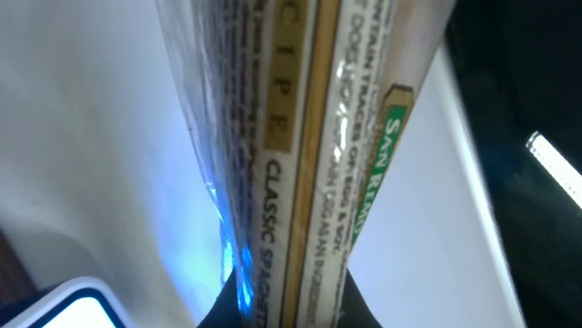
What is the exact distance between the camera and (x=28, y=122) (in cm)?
23.4

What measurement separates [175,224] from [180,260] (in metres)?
0.031

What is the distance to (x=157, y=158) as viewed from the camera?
232 mm

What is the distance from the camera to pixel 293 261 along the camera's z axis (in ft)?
0.185

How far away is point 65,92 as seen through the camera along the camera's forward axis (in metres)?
0.227

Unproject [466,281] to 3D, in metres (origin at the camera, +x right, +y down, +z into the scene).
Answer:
(0.224, 0.150, 0.367)

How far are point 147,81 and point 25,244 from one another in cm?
18.2

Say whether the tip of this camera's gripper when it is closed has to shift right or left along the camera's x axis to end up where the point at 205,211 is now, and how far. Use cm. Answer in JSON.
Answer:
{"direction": "left", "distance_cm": 6.7}

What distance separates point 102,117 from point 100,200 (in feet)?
0.223

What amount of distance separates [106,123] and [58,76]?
5.0 cm

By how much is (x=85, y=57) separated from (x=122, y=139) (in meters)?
0.066

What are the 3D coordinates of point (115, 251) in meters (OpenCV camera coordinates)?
(-0.147, 0.075, 0.249)

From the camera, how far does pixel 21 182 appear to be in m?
0.244

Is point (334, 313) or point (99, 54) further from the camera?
point (99, 54)

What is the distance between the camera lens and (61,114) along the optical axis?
0.756 feet

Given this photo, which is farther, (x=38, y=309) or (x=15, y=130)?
(x=15, y=130)

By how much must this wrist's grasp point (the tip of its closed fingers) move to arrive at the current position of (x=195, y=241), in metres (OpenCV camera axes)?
(-0.077, 0.030, 0.148)

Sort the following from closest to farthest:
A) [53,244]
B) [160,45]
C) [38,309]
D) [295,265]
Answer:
[295,265], [38,309], [160,45], [53,244]

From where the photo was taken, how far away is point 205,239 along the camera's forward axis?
243mm

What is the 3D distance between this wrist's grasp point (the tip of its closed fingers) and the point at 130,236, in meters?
0.201

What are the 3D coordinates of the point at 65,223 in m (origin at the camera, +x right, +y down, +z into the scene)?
(-0.190, 0.052, 0.249)

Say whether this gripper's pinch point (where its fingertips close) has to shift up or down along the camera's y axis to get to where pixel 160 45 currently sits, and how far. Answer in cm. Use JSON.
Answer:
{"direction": "up", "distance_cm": 12.2}

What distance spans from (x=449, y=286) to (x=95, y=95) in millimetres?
434

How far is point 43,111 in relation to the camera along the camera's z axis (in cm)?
23.1

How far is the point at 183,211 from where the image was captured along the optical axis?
0.782 feet

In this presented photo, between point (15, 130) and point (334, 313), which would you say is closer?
point (334, 313)

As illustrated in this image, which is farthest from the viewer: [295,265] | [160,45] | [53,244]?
[53,244]
